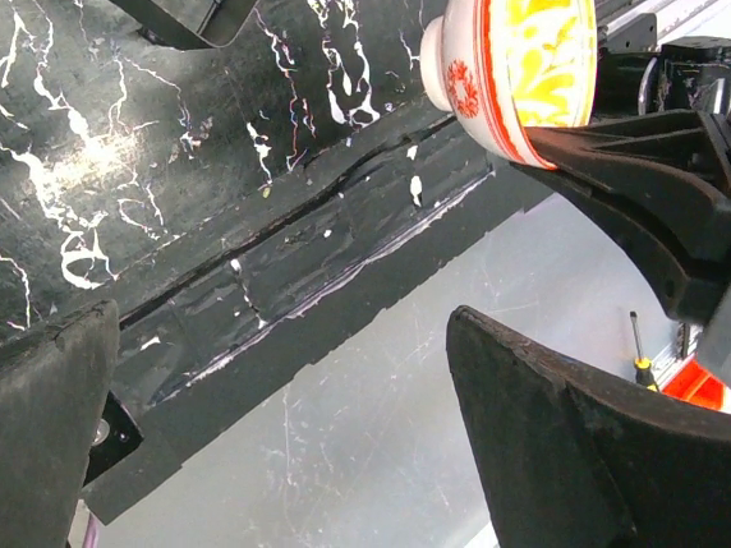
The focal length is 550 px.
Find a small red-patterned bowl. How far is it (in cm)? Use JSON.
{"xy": [523, 1], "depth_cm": 25.2}
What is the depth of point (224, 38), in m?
0.265
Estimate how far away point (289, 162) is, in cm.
38.3
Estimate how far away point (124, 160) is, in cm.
32.4
